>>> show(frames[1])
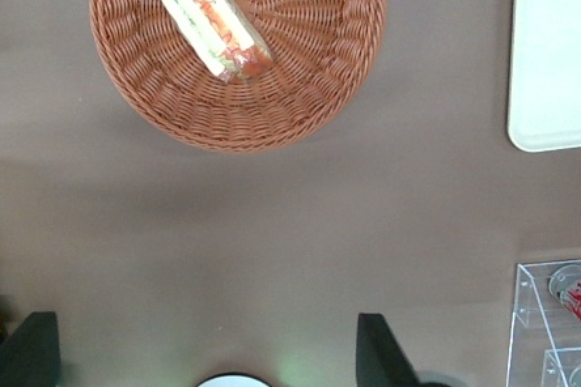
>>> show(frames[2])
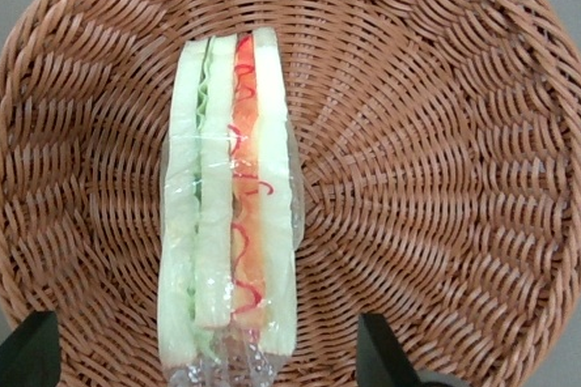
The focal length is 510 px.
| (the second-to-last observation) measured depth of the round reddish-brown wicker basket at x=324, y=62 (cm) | 55 |
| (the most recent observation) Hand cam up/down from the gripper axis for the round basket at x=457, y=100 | up |
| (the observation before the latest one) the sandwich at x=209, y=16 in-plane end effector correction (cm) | 2 to the left / 13 up |
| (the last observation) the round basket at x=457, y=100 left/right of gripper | right |
